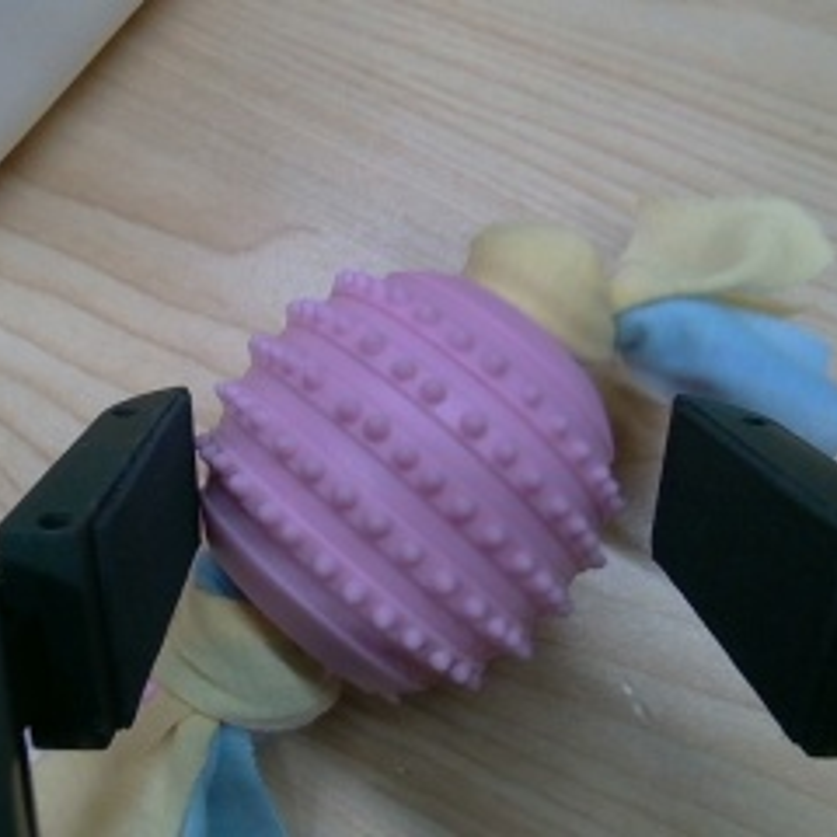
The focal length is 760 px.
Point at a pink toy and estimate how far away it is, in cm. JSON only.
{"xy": [409, 500], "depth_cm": 8.0}
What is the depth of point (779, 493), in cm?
7.5
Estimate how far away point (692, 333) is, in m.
0.096
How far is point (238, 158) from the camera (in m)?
0.162
